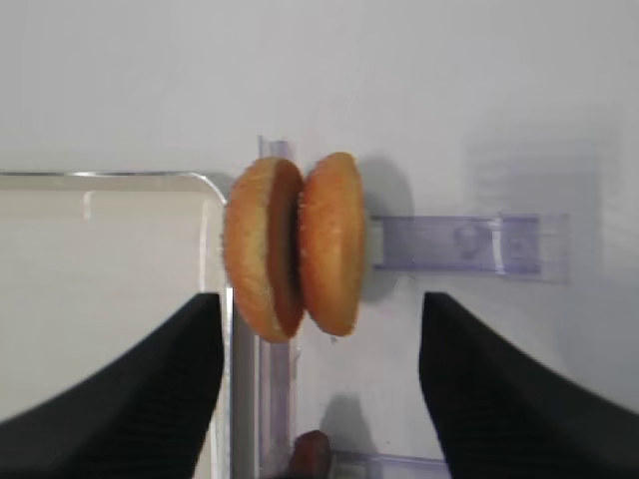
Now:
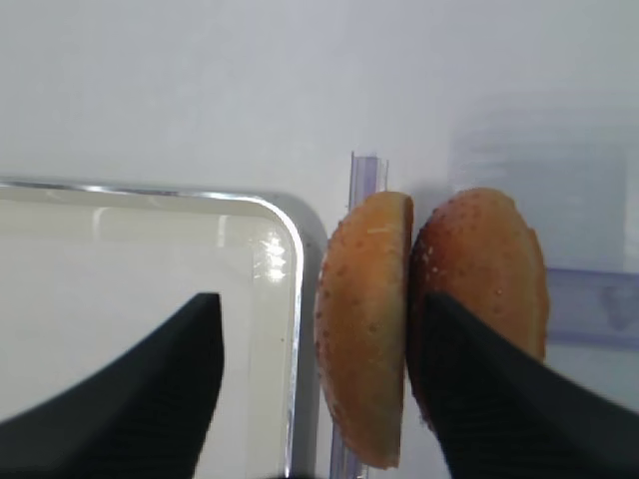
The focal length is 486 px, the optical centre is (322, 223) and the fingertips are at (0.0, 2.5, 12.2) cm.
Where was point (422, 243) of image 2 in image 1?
[299, 193]
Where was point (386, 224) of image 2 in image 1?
[262, 173]
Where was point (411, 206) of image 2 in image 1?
[295, 169]
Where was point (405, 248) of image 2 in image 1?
[272, 188]
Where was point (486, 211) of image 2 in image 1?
[331, 165]
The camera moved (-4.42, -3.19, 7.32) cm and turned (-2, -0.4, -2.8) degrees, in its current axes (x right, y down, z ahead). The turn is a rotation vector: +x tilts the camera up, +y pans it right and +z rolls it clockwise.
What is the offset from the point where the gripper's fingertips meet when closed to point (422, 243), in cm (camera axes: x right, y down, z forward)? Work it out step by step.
Same point in image 1: (299, 193)
Lens distortion: small
With the camera's turn undone = (299, 193) rotated by (2, 0.4, 2.8) degrees = (304, 175)
Disparity in x = 304 − 422 = -118 px
Pixels from centre = 304 − 322 = -18 px
Depth = (focal length × move right − pixels from centre × move ahead) ÷ disparity = (486 × (-4.42) − (-18) × 7.32) ÷ (-118) = (-2148.12 − (-131.76)) ÷ (-118) = -2016.36 ÷ (-118) = 17.1 cm
Right of the camera = (x − centre x) × depth ÷ focal length = (422 − 322) × 17.1 ÷ 486 = 3.5 cm
Down from the camera = (y − centre y) × depth ÷ focal length = (243 − 223) × 17.1 ÷ 486 = 0.7 cm
From the fingertips = (right, down, depth) − fingertips = (3.5, 0.7, 17.1) − (0.0, 2.5, 12.2) = (3.5, -1.8, 4.9) cm
Would the fingertips close on that exact spot? no
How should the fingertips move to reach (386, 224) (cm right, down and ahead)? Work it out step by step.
Same point in image 1: (262, 173)
Lens distortion: small
With the camera's turn undone = (262, 173) rotated by (2, 0.4, 2.8) degrees = (268, 153)
Disparity in x = 268 − 386 = -118 px
Pixels from centre = 268 − 322 = -54 px
Depth = (focal length × move right − pixels from centre × move ahead) ÷ disparity = (486 × (-4.42) − (-54) × 7.32) ÷ (-118) = (-2148.12 − (-395.28)) ÷ (-118) = -1752.84 ÷ (-118) = 14.9 cm
Right of the camera = (x − centre x) × depth ÷ focal length = (386 − 322) × 14.9 ÷ 486 = 2.0 cm
Down from the camera = (y − centre y) × depth ÷ focal length = (224 − 223) × 14.9 ÷ 486 = 0.0 cm
From the fingertips = (right, down, depth) − fingertips = (2.0, 0.0, 14.9) − (0.0, 2.5, 12.2) = (2.0, -2.5, 2.7) cm
Would the fingertips close on that exact spot? no
